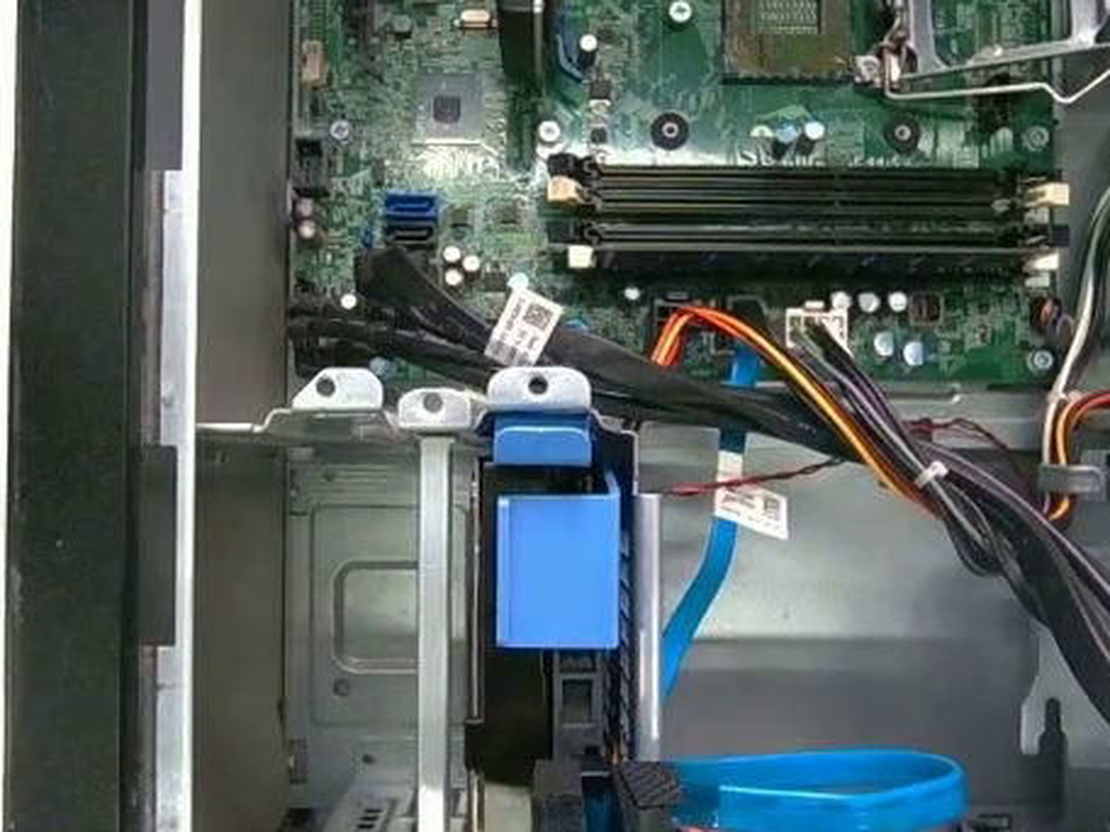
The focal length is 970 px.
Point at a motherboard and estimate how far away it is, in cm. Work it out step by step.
Location: (600, 81)
Edges: (295, 113), (1052, 113)
Span in the image = 1052 - 295 = 757 px
Actual span ≈ 24.5 cm
Distance from the camera = focal length · actual span / span in the image = 970 · 24.5 / 757 = 31.4 cm
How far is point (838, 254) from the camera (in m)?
0.283
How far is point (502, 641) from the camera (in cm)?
16.3
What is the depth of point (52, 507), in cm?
14.8
